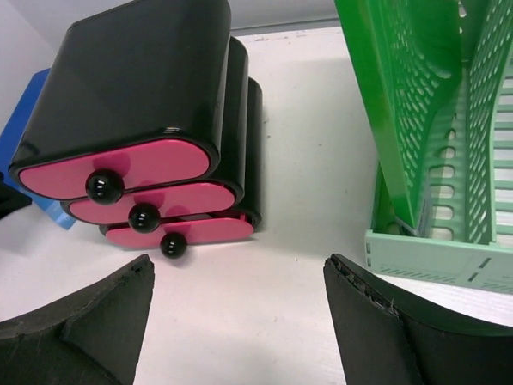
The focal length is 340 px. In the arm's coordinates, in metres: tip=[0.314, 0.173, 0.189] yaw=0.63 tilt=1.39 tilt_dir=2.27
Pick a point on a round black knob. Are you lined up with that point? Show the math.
Round black knob: at (102, 185)
Spot straight below the gripper: (315, 337)
Error right in the image ≈ -0.132 m
Error up in the image ≈ 0.099 m
Image right, in the arm's axes = (cos(yaw), sin(yaw)) = (cos(0.63), sin(0.63)) = (0.808, 0.589)
Image up, in the arm's axes = (-sin(yaw), cos(yaw)) = (-0.589, 0.808)
Move = error right × image right + error up × image up = -0.132 × (0.808, 0.589) + 0.099 × (-0.589, 0.808) = (-0.165, 0.002) m
Target = tip + move = (0.314, 0.173) + (-0.165, 0.002) = (0.149, 0.175) m
Distance to move = √((-0.165)² + 0.002²) = 0.165 m
Lined up (within 0.02 m)? 0.165 ≥ 0.02, so no
